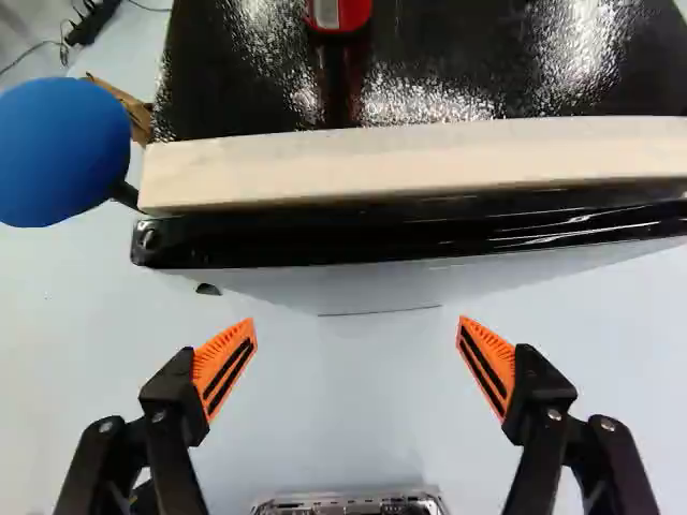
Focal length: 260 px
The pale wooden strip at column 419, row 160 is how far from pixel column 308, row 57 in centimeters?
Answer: 12.1 cm
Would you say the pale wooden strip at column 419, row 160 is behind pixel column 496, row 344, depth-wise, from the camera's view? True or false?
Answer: true
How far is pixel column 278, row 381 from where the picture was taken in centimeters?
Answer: 89.4 cm
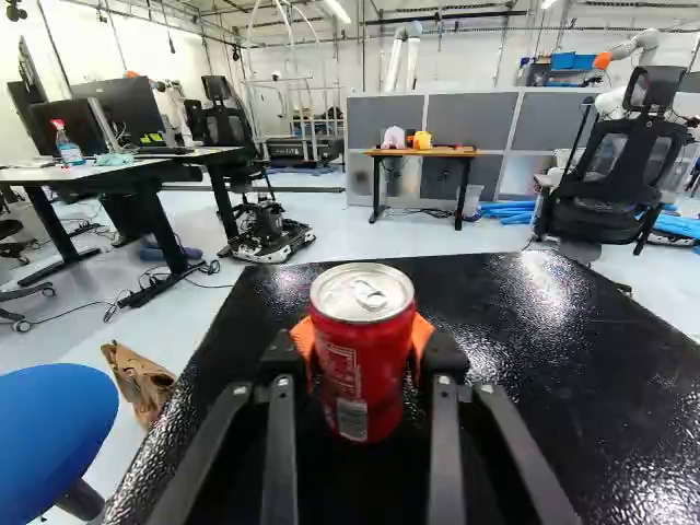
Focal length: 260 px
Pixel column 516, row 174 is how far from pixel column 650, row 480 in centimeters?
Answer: 322.2 cm
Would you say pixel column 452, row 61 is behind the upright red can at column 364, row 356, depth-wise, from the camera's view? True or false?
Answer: true
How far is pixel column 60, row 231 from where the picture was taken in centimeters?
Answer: 204.8 cm
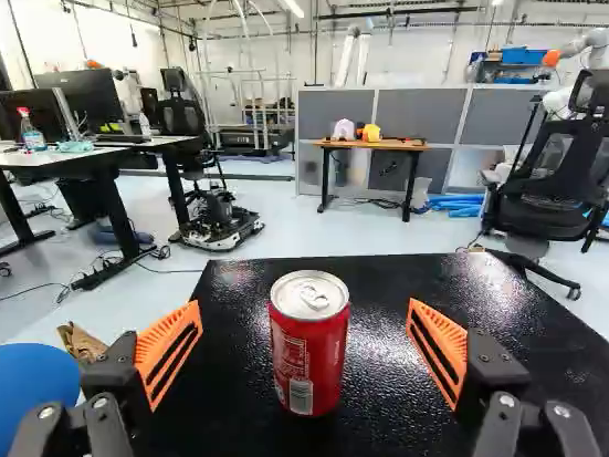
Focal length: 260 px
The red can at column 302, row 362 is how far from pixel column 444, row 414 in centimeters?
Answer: 12.8 cm
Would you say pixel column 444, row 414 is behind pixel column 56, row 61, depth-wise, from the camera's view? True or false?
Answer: false
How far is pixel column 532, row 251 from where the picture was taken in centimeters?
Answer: 164.7 cm
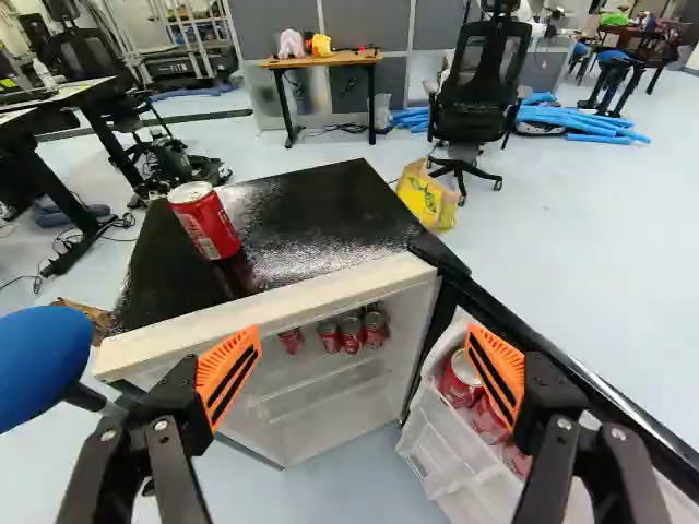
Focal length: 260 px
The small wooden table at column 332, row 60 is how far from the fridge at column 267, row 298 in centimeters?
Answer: 254.5 cm
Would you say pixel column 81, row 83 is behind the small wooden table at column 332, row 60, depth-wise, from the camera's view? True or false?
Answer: false
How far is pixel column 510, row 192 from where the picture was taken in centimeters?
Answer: 197.3 cm
